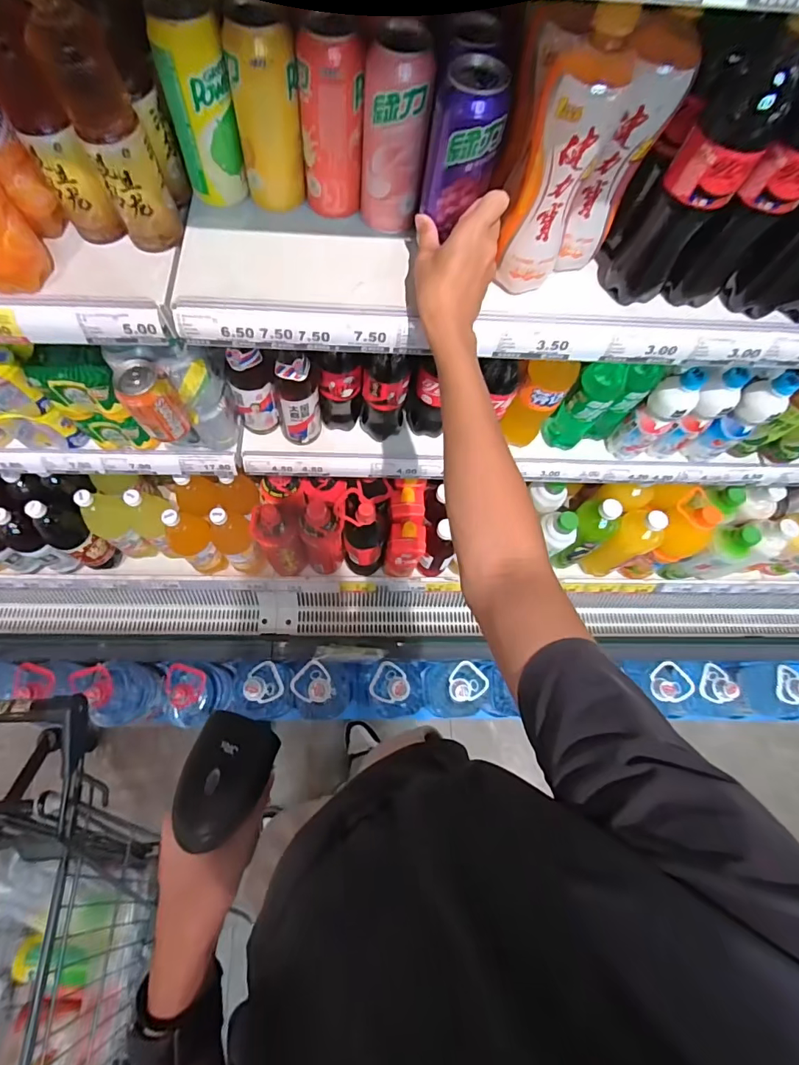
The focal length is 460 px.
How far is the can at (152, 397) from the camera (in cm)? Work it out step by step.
Endpoints: (125, 367), (185, 442)
Real size ≈ 12.8 cm
Size in pixels = √((185 - 125)² + (442 - 367)²) = 96 px
Depth = focal length · real size / size in pixels = 460 · 12.8 / 96 = 61.3 cm
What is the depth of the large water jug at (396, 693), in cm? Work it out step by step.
Endpoints: (364, 689), (422, 689)
Real size ≈ 15.9 cm
Size in pixels = 422 - 364 = 58 px
Depth = focal length · real size / size in pixels = 460 · 15.9 / 58 = 126.1 cm
